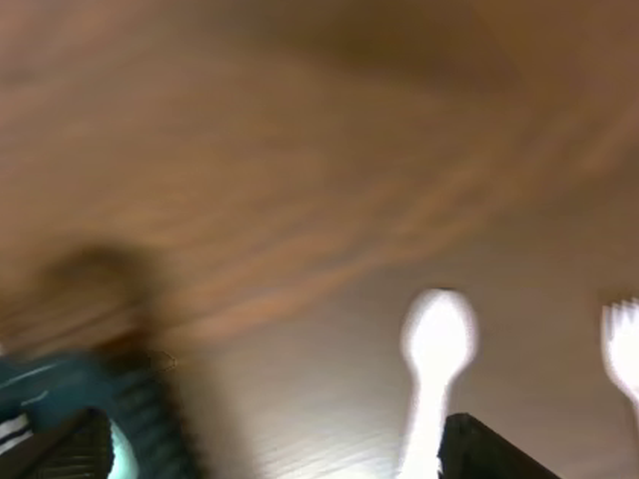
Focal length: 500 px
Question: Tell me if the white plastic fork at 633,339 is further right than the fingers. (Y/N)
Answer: Y.

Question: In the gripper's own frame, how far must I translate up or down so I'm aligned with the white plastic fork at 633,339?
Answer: Down 8.2 centimeters.

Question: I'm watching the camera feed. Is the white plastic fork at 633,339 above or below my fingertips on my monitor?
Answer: Above.

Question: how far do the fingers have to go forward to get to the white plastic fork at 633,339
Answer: About 16.6 centimeters.

